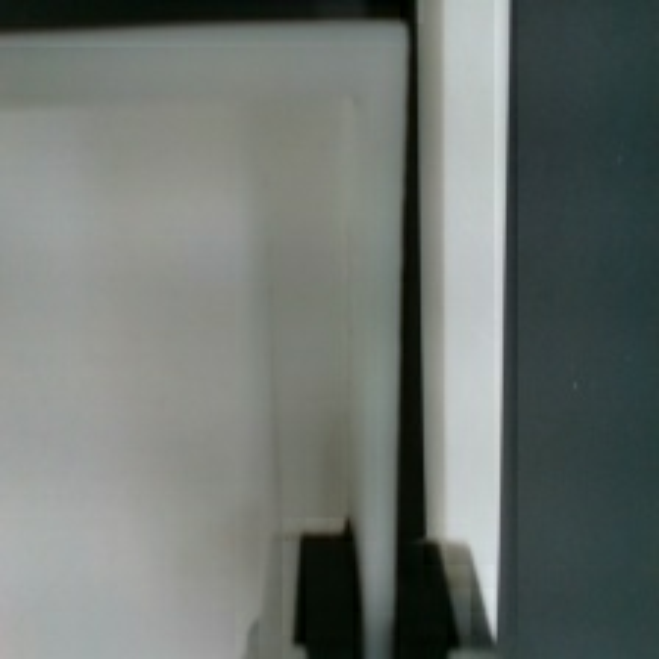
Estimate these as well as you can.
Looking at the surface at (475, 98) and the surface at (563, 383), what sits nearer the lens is the surface at (475, 98).
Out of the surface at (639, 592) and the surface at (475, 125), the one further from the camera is the surface at (639, 592).
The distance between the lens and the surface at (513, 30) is 16.8 centimetres.
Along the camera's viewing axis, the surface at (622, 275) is 19.1 centimetres out.
